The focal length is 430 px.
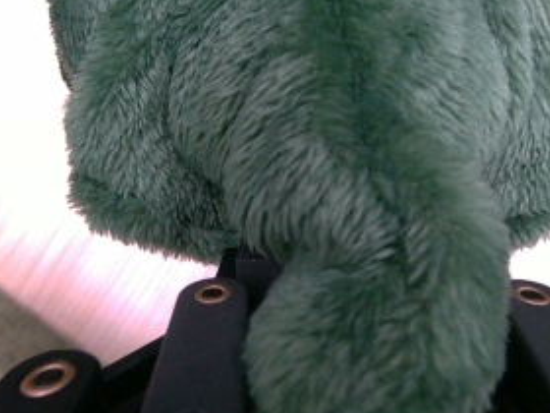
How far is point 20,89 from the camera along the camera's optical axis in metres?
0.311

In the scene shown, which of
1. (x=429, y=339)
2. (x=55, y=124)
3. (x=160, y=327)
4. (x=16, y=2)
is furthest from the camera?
(x=16, y=2)

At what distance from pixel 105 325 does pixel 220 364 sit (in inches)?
8.91

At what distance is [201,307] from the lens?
7.7 centimetres

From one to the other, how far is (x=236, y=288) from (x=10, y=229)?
10.15 inches

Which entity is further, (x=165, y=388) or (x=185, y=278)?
(x=185, y=278)

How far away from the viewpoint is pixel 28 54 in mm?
319

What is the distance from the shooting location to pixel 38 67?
0.315 m

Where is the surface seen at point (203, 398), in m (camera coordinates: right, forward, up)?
(-0.009, 0.057, -0.025)

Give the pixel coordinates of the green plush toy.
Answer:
(354,140)

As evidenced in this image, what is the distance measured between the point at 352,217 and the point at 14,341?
21.9 centimetres

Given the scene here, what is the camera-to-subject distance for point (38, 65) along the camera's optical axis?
1.035ft

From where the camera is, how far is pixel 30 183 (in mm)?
292

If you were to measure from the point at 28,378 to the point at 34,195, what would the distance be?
0.845 ft

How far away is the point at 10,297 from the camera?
27.3 cm

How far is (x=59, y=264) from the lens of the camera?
0.275 m

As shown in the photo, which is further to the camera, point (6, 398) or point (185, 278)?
point (185, 278)

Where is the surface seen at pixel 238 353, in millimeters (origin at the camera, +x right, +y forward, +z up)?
(-5, 66, -22)
